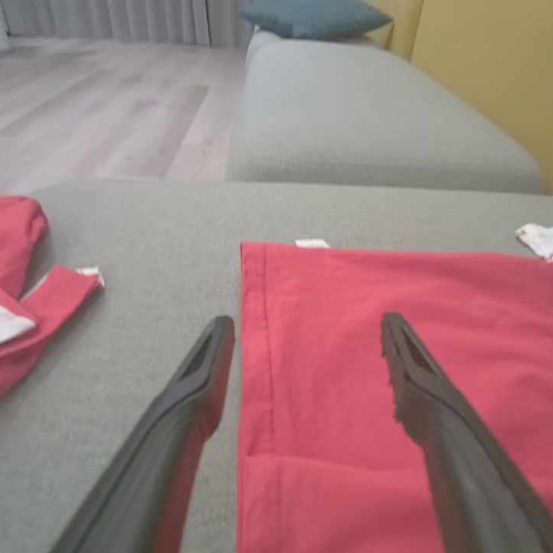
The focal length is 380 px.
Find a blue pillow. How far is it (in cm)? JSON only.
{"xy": [310, 20], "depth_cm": 141.0}
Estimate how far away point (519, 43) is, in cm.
79.3
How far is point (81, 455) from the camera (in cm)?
18.7
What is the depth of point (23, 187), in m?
1.115
